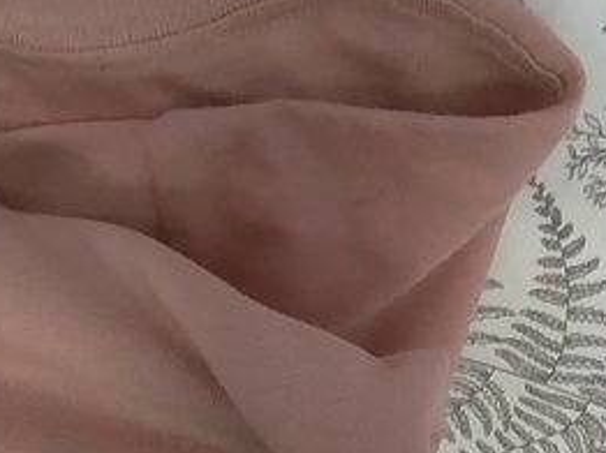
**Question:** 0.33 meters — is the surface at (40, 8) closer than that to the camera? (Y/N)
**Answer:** Y.

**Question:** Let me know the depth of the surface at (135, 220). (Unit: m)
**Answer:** About 0.193 meters.

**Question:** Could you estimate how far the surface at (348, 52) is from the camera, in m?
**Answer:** About 0.180 meters.

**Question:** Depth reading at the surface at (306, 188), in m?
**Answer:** About 0.184 meters.

